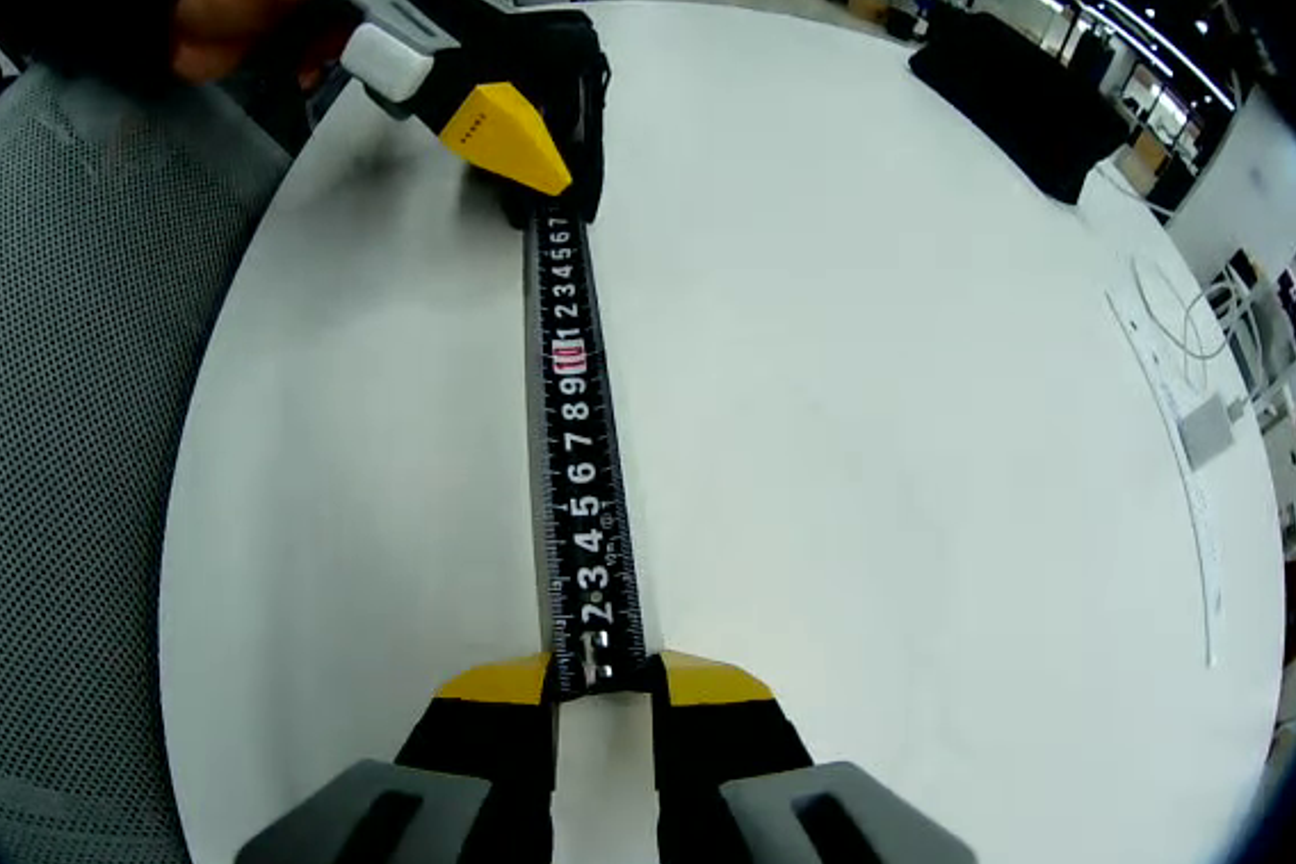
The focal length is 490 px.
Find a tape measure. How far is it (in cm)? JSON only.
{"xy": [582, 527], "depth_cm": 12.7}
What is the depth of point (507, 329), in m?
0.175
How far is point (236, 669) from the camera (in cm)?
12.0
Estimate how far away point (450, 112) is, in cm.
13.9
